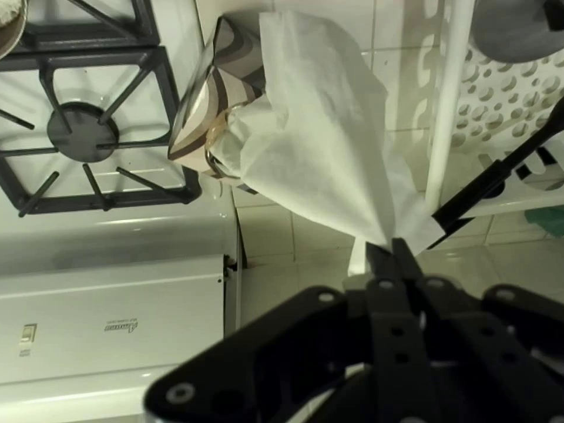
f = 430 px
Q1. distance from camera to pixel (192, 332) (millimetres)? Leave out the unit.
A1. 527

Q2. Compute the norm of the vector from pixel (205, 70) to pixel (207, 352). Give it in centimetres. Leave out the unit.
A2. 35.6

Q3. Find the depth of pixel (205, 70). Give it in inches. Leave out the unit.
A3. 16.2

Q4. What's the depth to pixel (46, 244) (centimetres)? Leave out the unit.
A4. 70.1

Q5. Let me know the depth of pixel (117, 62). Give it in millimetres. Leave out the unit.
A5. 511

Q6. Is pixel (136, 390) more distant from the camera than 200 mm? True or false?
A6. true

